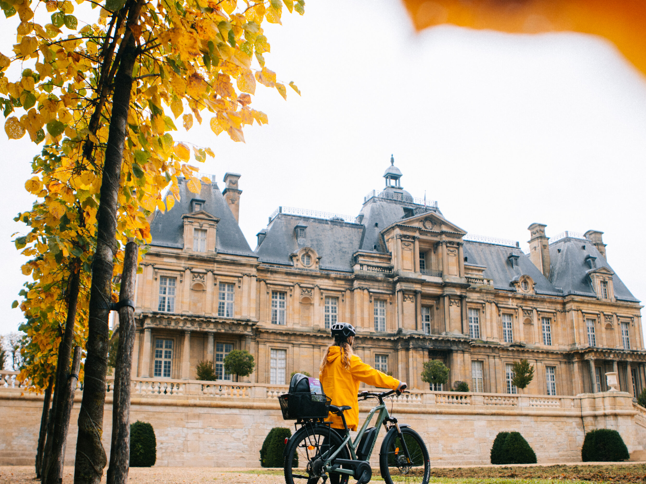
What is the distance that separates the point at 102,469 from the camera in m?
3.37

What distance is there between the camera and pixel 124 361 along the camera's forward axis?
3.32 metres

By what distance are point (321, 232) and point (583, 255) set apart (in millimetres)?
22679

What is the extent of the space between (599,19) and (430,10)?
0.66 m

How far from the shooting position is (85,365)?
325 cm

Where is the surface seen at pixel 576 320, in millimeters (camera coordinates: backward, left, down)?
(-41120, -19024, 5927)

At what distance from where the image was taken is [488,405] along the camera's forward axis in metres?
23.4

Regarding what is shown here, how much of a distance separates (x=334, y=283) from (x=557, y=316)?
18.4 meters

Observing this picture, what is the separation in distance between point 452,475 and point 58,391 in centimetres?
852

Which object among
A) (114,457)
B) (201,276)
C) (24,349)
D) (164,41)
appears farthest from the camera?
(201,276)

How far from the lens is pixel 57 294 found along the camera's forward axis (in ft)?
29.1

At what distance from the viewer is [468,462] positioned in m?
21.9

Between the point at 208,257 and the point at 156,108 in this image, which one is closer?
the point at 156,108

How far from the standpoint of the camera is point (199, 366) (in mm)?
27916

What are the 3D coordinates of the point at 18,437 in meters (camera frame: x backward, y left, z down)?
(-17.69, 9.65, 6.22)

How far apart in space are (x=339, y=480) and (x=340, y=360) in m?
1.22

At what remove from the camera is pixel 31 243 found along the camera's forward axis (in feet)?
23.9

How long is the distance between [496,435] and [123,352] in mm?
22071

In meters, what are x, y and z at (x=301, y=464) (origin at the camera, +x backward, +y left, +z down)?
(-20.03, 0.77, 8.15)

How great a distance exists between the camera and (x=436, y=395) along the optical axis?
22.9m

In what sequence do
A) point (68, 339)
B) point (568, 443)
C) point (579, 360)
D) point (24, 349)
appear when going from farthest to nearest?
point (579, 360) > point (568, 443) > point (24, 349) > point (68, 339)

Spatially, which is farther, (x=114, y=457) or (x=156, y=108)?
(x=156, y=108)

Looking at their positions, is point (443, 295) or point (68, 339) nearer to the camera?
point (68, 339)
